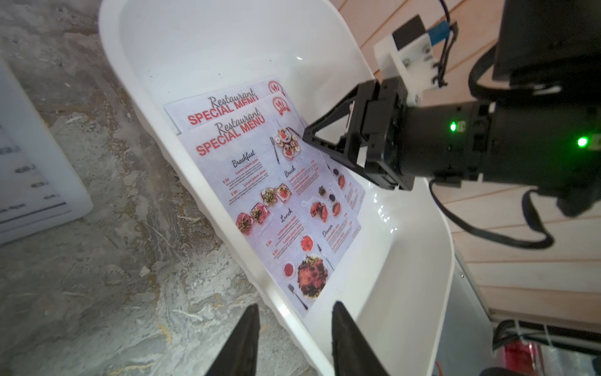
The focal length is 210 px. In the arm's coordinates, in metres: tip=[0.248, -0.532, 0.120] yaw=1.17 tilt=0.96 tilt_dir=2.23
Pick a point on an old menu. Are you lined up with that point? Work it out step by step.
Old menu: pixel (270, 178)
Spot straight below the gripper: (224, 292)
Error right in the picture ≈ 0.035 m
Error up in the picture ≈ 0.100 m
Picture right, in the arm's axes = (cos(yaw), sin(yaw)) = (cos(1.17), sin(1.17)) = (0.390, 0.921)
Picture up, in the arm's axes = (-sin(yaw), cos(yaw)) = (-0.921, 0.390)
Move = error right × picture right + error up × picture up = 0.035 × (0.390, 0.921) + 0.100 × (-0.921, 0.390) = (-0.078, 0.071) m
Goal = tip + move = (0.248, -0.532) + (-0.078, 0.071) = (0.170, -0.461) m
Length of the move = √((-0.078)² + 0.071²) = 0.105 m
Lined up (within 0.02 m)? 0.105 ≥ 0.02, so no
